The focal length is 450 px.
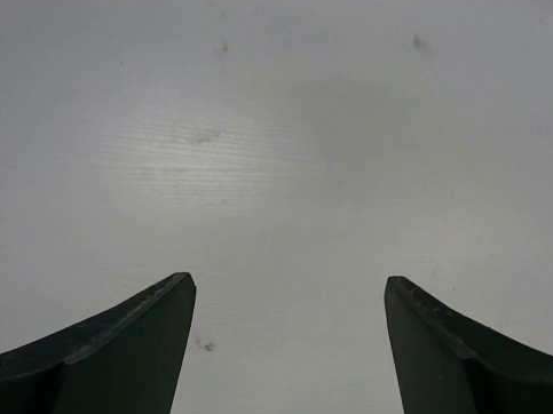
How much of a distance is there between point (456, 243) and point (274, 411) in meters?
0.23

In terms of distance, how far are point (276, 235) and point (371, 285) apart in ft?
0.32

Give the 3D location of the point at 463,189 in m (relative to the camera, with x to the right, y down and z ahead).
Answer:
(0.181, -0.017, 0.424)

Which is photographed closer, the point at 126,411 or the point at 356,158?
the point at 126,411

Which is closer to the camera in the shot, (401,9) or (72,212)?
(72,212)

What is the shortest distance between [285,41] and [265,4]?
0.04 m

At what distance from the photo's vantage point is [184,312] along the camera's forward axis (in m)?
0.14

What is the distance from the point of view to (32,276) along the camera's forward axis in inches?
15.22

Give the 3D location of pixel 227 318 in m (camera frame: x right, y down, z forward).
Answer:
(-0.043, 0.098, 0.391)

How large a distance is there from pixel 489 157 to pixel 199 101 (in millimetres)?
284

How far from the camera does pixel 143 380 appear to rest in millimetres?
107

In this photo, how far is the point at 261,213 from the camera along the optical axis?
1.338 ft

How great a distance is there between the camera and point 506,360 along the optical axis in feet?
0.24

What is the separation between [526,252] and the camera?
0.42m

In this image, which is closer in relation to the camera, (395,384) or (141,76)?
(395,384)

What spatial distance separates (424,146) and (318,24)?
0.513 feet

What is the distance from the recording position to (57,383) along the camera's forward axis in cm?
7.1

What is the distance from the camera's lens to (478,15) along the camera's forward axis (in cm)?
45.5

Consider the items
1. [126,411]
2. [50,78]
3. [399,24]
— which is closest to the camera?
[126,411]

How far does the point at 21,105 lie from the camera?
0.41m

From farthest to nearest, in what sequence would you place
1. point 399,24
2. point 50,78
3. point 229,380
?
point 399,24
point 50,78
point 229,380

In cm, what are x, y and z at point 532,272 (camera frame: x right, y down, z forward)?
(25.0, 6.4, 41.6)

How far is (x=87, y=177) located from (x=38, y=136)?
0.06m
